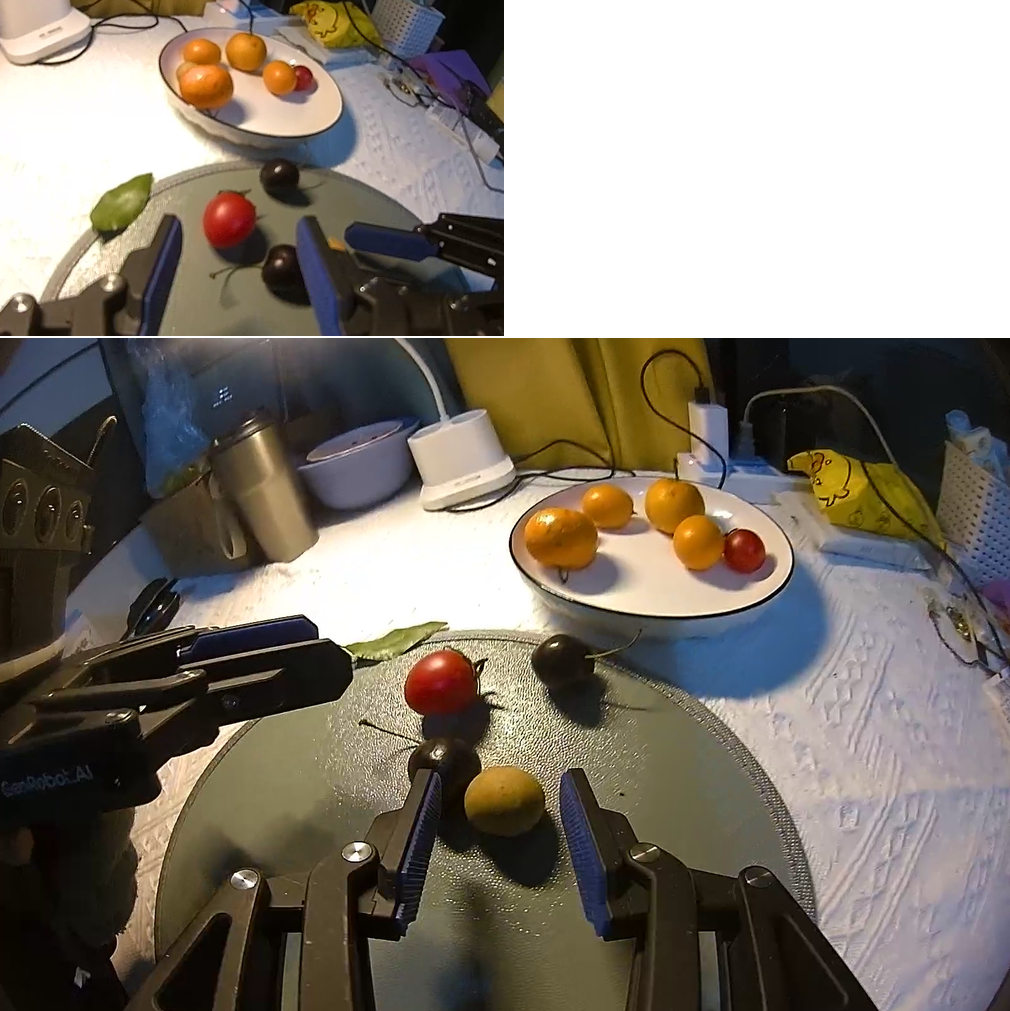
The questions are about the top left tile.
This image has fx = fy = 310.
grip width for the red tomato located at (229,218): 0.034 m
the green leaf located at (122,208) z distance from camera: 0.183 m
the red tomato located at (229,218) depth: 0.170 m
